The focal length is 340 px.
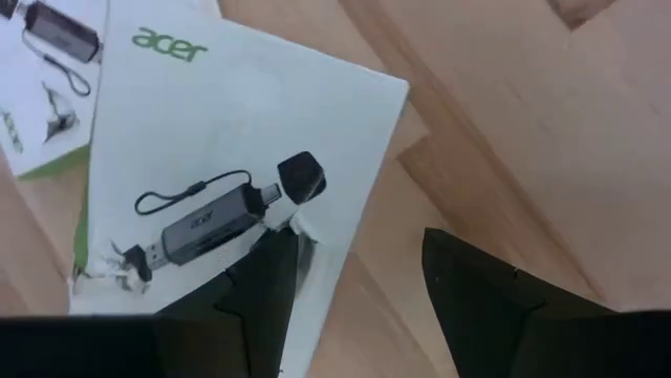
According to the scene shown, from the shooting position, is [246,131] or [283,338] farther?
[246,131]

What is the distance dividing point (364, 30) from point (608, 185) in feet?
0.28

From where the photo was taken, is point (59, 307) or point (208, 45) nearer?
point (208, 45)

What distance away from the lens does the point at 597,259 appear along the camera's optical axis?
0.10 metres

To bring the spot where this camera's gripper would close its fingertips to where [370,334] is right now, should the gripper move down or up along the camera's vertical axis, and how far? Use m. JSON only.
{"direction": "down", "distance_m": 0.035}

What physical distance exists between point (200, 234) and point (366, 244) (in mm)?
57

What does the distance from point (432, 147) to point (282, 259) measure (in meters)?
0.06

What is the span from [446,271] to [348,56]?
0.238 ft

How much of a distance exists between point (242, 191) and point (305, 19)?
0.200 feet

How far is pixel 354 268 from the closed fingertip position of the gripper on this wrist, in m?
0.02

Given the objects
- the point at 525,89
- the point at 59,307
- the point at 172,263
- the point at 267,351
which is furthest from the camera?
the point at 59,307

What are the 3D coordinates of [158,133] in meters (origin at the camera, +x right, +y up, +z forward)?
(-0.060, 0.018, 0.116)

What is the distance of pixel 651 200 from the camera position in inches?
3.61

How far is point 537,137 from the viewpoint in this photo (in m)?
0.10

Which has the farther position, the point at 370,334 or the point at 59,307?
the point at 59,307

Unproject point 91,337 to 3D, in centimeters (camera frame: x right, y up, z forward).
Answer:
(-2.4, -1.5, 3.4)

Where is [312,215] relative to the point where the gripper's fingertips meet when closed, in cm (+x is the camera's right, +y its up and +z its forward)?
(-1.7, 0.9, 0.7)

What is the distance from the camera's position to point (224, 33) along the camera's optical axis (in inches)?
4.38

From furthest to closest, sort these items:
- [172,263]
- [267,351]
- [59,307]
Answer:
[59,307] → [172,263] → [267,351]

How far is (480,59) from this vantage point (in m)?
0.10

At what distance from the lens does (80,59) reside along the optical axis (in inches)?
5.12

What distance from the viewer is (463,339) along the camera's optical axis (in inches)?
3.22

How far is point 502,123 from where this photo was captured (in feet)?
0.33

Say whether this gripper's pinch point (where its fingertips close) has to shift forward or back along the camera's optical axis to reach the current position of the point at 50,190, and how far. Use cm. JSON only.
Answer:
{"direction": "forward", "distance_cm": 5.7}

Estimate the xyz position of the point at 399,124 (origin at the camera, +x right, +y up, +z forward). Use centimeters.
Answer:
(2.1, 2.0, 11.0)

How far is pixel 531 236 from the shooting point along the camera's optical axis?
0.337 feet
